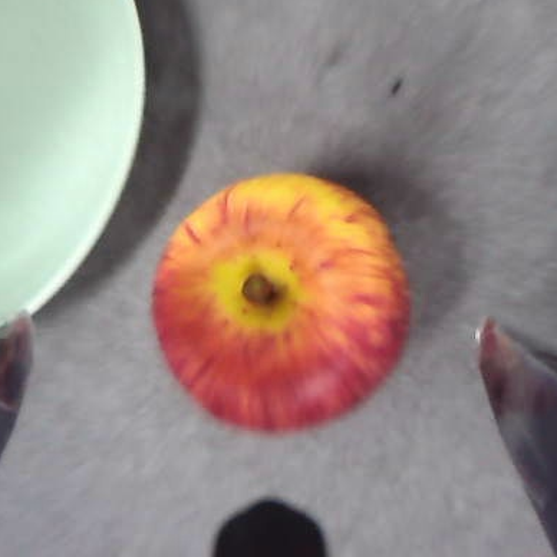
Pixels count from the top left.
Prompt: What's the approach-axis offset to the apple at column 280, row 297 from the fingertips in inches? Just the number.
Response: 1.1

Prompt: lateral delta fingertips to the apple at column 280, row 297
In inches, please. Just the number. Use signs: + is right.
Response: 0.2

